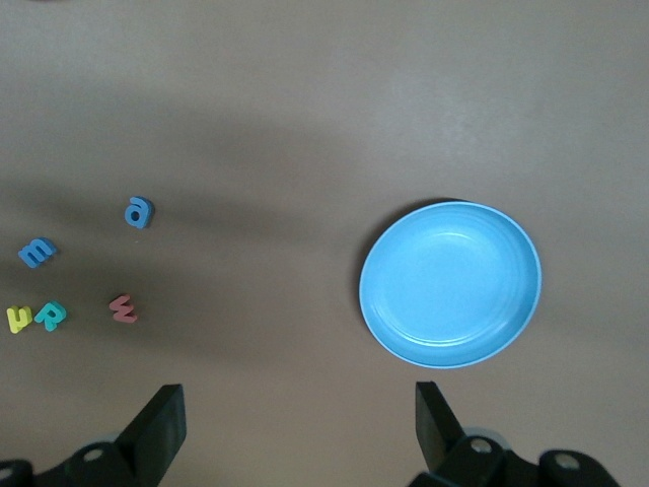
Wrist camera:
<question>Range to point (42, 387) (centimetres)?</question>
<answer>50.9</answer>
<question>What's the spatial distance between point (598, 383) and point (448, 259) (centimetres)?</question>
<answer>25.8</answer>
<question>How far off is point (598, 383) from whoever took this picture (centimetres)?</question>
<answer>48.4</answer>
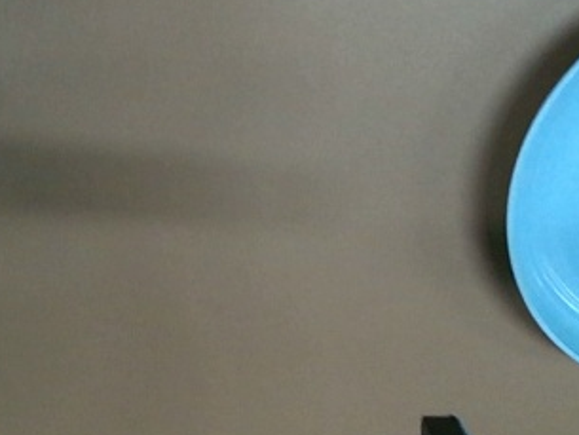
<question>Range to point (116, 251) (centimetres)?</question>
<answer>35.6</answer>
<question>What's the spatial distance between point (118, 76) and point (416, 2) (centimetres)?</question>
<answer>13.6</answer>
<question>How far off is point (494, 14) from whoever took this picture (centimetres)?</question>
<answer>32.3</answer>
